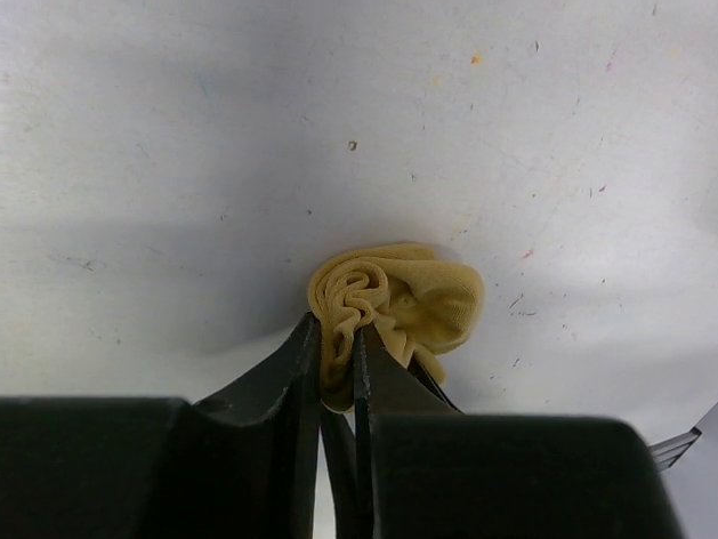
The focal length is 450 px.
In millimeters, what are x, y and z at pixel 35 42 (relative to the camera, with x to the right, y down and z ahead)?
(-62, -43, 85)

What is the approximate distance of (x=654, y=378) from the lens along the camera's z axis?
14.65 inches

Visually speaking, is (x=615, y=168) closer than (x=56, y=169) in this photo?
No

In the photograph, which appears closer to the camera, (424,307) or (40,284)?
(40,284)

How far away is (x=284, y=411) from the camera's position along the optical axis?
0.234ft

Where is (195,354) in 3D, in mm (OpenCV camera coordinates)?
(-53, 28, 145)

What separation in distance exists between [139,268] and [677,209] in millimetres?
250

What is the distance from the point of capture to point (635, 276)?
0.822 feet

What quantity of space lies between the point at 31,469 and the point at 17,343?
0.356 feet

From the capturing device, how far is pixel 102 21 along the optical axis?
87mm

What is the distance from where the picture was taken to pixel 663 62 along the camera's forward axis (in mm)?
162

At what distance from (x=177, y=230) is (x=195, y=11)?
2.05 inches

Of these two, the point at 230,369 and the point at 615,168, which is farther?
the point at 615,168

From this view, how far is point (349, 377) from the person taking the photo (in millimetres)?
132

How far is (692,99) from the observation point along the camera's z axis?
18.2cm

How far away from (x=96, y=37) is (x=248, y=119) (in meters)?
0.034

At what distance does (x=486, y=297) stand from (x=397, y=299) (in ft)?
0.193

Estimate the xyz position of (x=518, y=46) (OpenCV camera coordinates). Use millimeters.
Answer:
(47, -66, 132)

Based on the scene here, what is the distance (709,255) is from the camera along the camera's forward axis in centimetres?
27.7

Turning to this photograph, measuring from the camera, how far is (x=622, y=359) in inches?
12.33

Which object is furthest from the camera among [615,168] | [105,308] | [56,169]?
[615,168]

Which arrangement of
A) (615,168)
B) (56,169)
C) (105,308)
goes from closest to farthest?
(56,169)
(105,308)
(615,168)

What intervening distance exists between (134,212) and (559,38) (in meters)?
0.134
